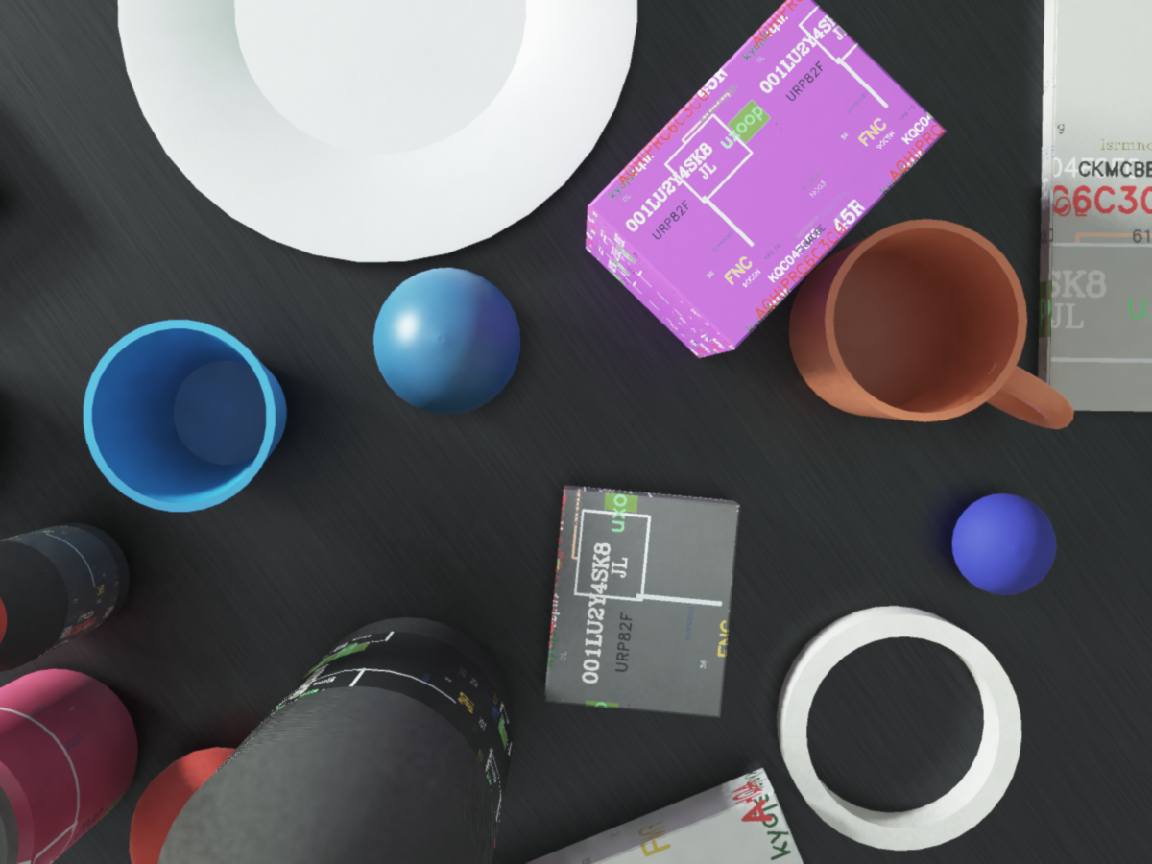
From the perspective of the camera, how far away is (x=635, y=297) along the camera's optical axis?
0.671m

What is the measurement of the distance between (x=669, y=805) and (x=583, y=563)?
111 mm

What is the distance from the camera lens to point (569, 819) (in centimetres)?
67.7

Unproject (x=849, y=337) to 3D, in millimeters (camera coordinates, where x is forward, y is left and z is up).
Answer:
(667, -110, 38)

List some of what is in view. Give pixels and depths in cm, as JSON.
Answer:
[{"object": "mug", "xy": [919, 329], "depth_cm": 66.7}, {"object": "cup", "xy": [181, 415], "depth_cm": 66.9}]

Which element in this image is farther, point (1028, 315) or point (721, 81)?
point (1028, 315)

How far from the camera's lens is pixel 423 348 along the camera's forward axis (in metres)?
0.616

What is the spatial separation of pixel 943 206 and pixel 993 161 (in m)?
0.027

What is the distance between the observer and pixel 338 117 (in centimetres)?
66.5

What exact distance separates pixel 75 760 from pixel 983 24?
17.76 inches

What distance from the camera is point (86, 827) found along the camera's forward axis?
2.030 ft

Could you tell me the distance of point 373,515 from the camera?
2.211ft

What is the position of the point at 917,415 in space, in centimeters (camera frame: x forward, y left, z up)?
(57.4, -11.8, 0.6)

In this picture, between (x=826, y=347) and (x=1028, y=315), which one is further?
(x=1028, y=315)

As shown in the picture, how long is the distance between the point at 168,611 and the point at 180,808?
0.090m

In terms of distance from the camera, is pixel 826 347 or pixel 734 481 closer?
pixel 826 347

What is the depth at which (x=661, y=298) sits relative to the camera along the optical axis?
0.576m

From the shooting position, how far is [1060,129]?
2.149 feet
